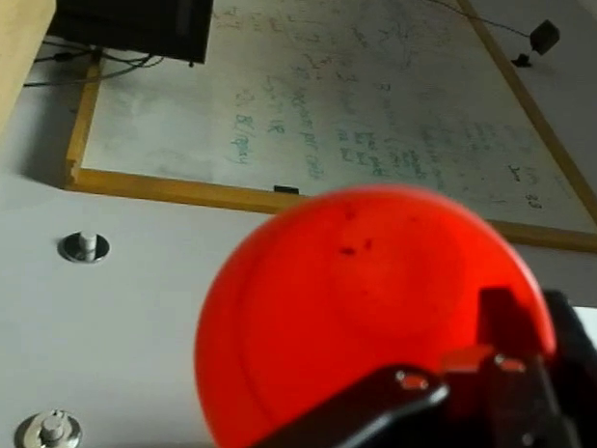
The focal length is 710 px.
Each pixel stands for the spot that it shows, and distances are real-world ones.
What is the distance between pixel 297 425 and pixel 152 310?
1123mm

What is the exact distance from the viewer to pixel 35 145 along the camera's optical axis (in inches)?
57.02

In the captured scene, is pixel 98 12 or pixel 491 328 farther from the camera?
pixel 98 12

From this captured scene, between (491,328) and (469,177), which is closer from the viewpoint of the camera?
(491,328)

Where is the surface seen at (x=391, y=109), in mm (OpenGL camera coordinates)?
(234, 285, -1778)

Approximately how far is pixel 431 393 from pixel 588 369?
31mm

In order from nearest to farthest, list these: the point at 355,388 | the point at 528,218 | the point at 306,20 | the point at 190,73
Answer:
the point at 355,388 < the point at 528,218 < the point at 190,73 < the point at 306,20

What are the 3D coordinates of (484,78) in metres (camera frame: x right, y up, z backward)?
(0.528, 0.411, -1.990)

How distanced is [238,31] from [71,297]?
0.97 meters

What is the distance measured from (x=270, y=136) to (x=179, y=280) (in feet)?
1.53

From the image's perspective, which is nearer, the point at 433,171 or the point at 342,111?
the point at 433,171

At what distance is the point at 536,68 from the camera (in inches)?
83.08

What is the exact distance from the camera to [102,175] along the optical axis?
55.36 inches

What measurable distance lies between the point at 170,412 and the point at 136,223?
41.1cm

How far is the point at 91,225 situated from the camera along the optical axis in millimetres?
1320

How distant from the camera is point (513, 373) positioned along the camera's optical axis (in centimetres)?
12.0

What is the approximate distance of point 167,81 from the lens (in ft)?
5.49

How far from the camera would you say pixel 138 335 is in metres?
1.16

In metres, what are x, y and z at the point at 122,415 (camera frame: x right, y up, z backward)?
(-0.253, -0.278, -1.043)

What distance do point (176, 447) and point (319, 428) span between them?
97.3cm

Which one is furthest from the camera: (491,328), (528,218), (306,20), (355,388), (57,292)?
(306,20)

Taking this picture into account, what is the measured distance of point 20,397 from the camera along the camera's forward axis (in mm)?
1042

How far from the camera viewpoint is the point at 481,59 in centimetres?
208.0
